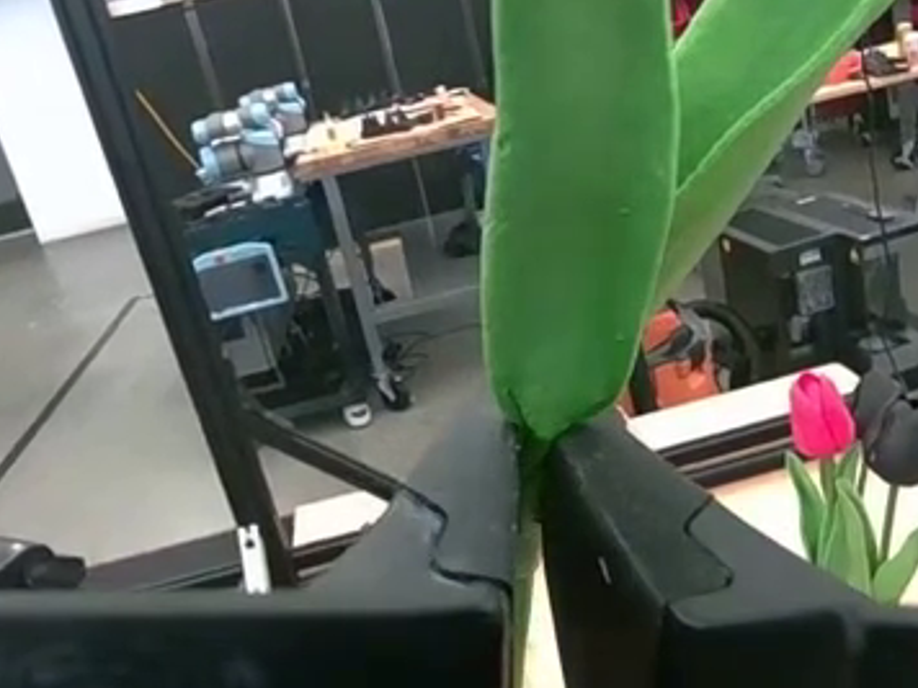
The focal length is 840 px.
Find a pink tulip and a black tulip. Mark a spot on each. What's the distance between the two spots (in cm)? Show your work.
Pink tulip: at (823, 423), depth ≈ 45.2 cm
Black tulip: at (903, 449), depth ≈ 41.4 cm
Gap in the image plane ≈ 2.4 cm
Depth gap = 45.2 − 41.4 = 3.8 cm
Distance = √(gap in the image plane² + depth gap²) = √(2.4² + 3.8²) = 4.5 cm
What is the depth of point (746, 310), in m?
2.636
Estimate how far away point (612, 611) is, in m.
0.070
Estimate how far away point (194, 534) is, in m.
2.640
